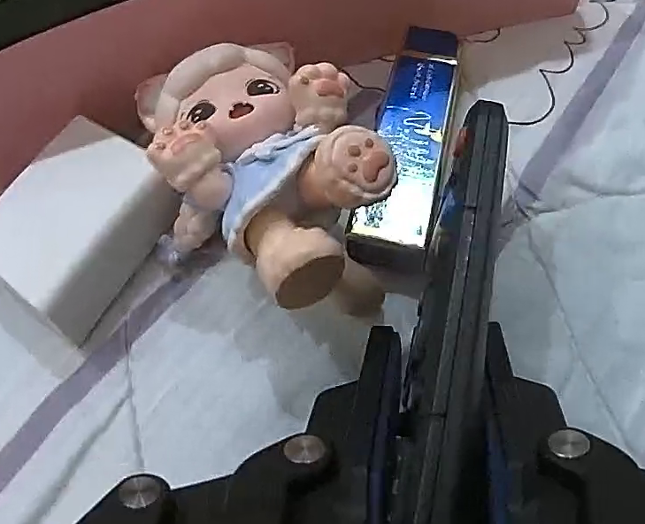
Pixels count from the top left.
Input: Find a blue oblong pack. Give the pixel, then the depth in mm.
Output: (413, 142), 138mm
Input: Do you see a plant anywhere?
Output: nope
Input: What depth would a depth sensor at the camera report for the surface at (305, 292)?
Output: around 107mm
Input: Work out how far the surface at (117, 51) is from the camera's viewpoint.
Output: around 132mm
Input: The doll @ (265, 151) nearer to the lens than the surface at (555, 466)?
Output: nope
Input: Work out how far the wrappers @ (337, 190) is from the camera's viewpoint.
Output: I'd need a view that shows the wrappers, and this one doesn't.
